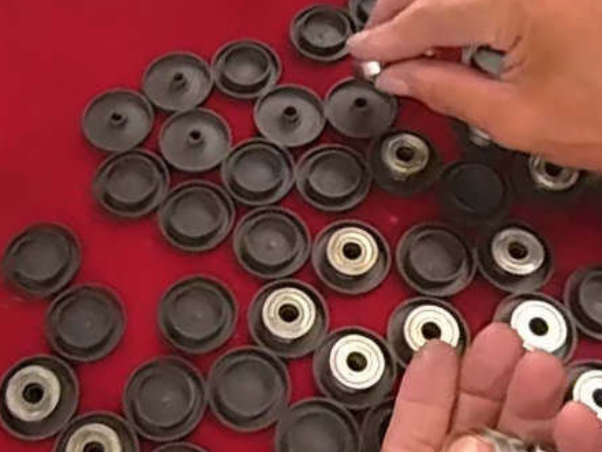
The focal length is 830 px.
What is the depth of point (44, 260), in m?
0.361
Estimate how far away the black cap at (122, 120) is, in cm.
39.0
